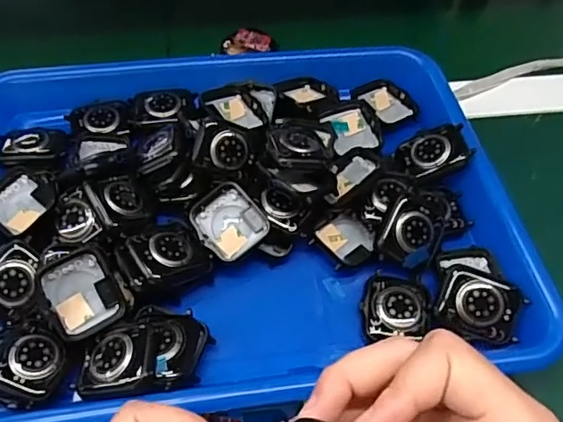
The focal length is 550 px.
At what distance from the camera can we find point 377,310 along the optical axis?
0.305 meters

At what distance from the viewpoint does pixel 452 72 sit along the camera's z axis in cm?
223.6

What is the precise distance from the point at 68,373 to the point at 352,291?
0.163 metres

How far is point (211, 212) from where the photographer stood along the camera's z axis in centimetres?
32.1

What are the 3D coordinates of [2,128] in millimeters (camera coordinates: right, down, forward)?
(-188, -56, 353)

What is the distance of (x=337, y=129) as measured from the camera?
0.378m

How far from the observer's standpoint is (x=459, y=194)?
36.2cm

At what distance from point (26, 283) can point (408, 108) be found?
28.5 cm

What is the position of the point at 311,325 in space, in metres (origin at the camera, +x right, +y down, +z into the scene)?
(0.017, 0.065, 0.312)

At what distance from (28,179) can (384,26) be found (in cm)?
224.2

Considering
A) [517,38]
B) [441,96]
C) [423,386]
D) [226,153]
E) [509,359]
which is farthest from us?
[517,38]

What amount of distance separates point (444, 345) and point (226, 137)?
189 millimetres

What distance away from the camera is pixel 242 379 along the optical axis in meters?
0.288

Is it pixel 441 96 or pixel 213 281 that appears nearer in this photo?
pixel 213 281

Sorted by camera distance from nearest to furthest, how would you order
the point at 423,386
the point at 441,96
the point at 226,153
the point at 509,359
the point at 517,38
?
the point at 423,386 → the point at 509,359 → the point at 226,153 → the point at 441,96 → the point at 517,38

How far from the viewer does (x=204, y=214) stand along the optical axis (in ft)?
1.048

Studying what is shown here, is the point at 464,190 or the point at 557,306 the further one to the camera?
the point at 464,190

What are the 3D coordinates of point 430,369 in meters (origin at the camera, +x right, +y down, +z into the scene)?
(0.050, 0.053, 0.189)

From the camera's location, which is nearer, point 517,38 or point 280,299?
point 280,299

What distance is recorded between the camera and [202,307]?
30.7 centimetres

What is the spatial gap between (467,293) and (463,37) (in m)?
1.981

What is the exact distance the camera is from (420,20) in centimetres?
228.5

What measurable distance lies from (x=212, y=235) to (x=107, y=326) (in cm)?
8.1
